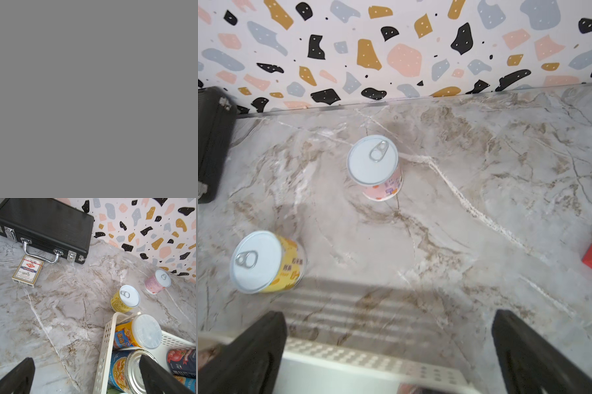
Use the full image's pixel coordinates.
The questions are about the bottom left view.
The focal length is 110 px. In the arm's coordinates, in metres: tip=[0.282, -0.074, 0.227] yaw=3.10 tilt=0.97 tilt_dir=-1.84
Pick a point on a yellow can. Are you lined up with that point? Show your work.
Yellow can: pixel (125, 298)
Spot straight below the gripper: (60, 360)
Gap right in the image ≈ 0.174 m
Gap up in the image ≈ 0.160 m
Image right, in the arm's axes = (cos(yaw), sin(yaw)) = (cos(3.10), sin(3.10)) = (-0.999, 0.042)
Image up, in the arm's axes = (-sin(yaw), cos(yaw)) = (-0.042, -0.999)
Move = gap right × image right + gap up × image up = 0.174 × (-0.999, 0.042) + 0.160 × (-0.042, -0.999) = (-0.181, -0.153) m
New position = tip + move = (0.282, -0.074) + (-0.181, -0.153) = (0.101, -0.227) m
Length of the move = √((-0.181)² + (-0.153)²) = 0.237 m
Lined up (within 0.02 m)? 0.237 ≥ 0.02, so no
